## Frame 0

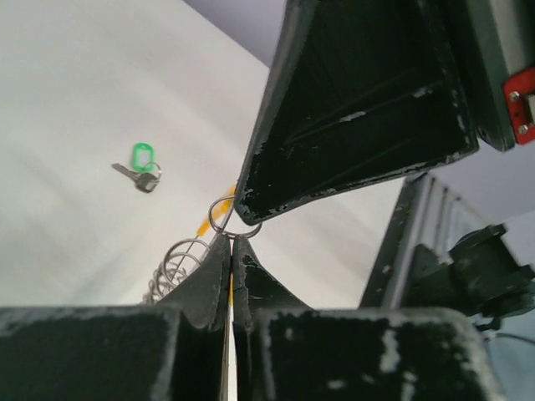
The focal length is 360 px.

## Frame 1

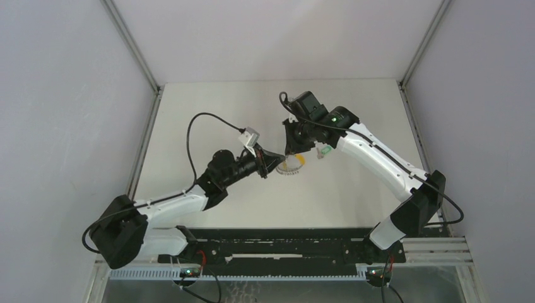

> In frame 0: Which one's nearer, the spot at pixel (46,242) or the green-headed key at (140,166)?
That would be the spot at pixel (46,242).
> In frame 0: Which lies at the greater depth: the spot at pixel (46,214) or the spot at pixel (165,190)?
The spot at pixel (165,190) is more distant.
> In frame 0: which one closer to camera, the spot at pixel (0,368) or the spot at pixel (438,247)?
The spot at pixel (0,368) is closer.
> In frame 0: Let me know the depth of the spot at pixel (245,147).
The depth is 20.1 in.
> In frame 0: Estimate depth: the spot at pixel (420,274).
The camera is 19.9 in from the spot at pixel (420,274).
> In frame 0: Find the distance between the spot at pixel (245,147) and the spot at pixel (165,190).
roughly 6.0 in
